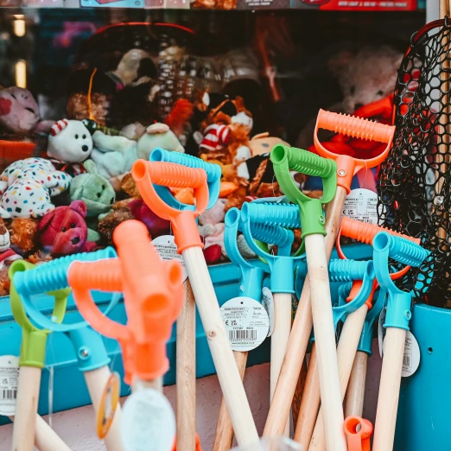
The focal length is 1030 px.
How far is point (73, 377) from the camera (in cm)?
138.9
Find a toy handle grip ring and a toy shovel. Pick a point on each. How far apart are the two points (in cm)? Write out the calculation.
Toy handle grip ring: at (355, 132), depth ~ 150.2 cm
Toy shovel: at (331, 231), depth ~ 146.3 cm
Offset in the image plane ~ 14.9 cm
Depth offset = 150.2 - 146.3 = 3.9 cm
Total distance = sqrt(offset in the image plane**2 + depth offset**2) = sqrt(14.9**2 + 3.9**2) = 15.4 cm
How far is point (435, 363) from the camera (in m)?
1.48
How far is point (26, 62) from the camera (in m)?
1.65
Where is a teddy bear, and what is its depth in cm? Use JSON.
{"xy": [22, 188], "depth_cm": 165.0}
